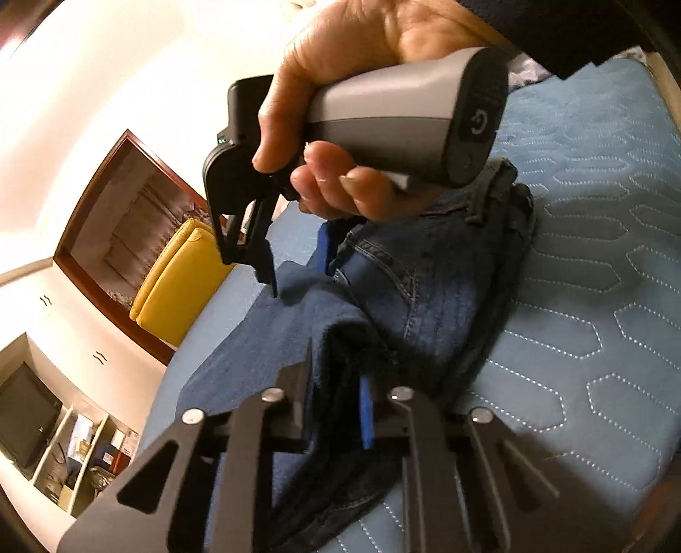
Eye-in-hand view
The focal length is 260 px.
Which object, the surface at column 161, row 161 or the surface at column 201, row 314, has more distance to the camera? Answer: The surface at column 161, row 161
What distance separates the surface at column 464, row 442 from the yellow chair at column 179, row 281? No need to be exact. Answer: 1865 mm
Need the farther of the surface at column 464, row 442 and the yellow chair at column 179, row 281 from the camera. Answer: The yellow chair at column 179, row 281
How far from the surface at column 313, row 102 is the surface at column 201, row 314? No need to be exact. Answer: 1600 mm
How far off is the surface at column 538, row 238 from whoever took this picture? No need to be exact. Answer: 107 mm
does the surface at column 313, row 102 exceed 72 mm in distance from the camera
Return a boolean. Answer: True
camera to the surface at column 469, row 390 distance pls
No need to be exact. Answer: 93 mm
